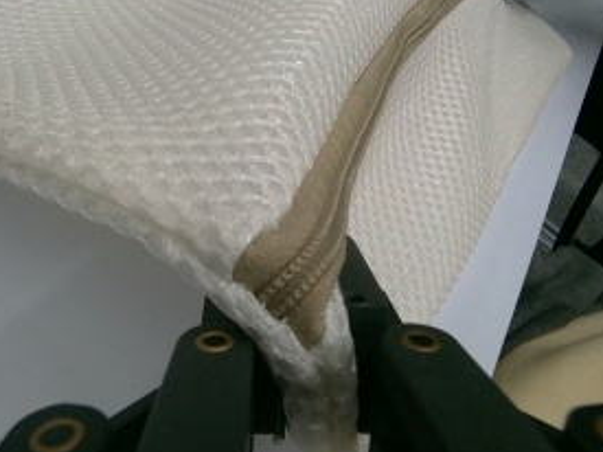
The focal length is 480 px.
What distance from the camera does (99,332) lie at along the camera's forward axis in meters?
0.11

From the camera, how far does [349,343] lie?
76 mm

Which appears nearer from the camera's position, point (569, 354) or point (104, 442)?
point (104, 442)

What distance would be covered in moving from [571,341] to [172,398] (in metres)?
0.24

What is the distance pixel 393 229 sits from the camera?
0.13 metres

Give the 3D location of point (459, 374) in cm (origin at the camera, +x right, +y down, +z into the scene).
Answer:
(2.0, 1.9, 6.4)

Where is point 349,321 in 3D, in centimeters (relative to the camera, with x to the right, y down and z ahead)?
(0.8, 1.5, 7.8)

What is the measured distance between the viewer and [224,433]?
0.05 m

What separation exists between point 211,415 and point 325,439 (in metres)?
0.03

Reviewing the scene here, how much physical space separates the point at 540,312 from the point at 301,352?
221 mm

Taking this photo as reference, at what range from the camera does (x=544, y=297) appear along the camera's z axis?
0.26 metres

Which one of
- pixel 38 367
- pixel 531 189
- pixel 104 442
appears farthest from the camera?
pixel 531 189

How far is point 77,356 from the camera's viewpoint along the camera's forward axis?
105mm

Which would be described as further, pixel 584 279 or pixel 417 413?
pixel 584 279

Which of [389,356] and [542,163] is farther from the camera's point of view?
[542,163]

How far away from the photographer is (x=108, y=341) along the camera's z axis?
109 millimetres

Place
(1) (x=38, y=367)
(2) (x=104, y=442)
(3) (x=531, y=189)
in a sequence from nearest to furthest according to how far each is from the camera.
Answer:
(2) (x=104, y=442)
(1) (x=38, y=367)
(3) (x=531, y=189)

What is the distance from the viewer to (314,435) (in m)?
0.08

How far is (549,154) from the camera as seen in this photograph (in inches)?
8.46

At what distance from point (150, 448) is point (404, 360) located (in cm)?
3.5

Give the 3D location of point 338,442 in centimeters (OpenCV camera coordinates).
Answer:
(0.6, 3.6, 7.9)
